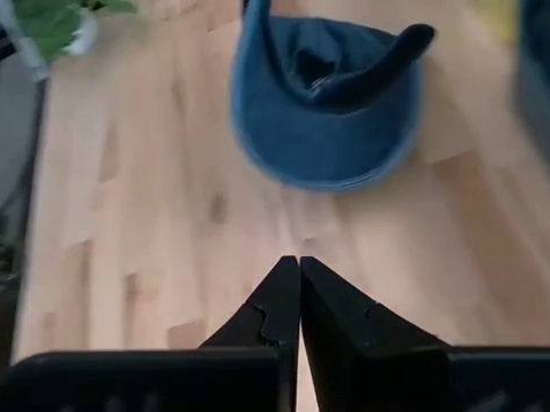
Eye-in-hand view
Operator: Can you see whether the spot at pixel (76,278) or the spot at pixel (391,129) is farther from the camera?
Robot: the spot at pixel (76,278)
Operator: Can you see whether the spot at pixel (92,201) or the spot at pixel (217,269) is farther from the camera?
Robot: the spot at pixel (92,201)
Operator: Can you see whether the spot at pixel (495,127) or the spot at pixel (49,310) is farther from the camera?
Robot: the spot at pixel (49,310)
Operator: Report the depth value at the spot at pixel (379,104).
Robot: about 339 millimeters
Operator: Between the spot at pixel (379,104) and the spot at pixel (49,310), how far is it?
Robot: about 397 millimeters
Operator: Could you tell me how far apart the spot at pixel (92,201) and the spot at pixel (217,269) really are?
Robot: about 196 millimeters
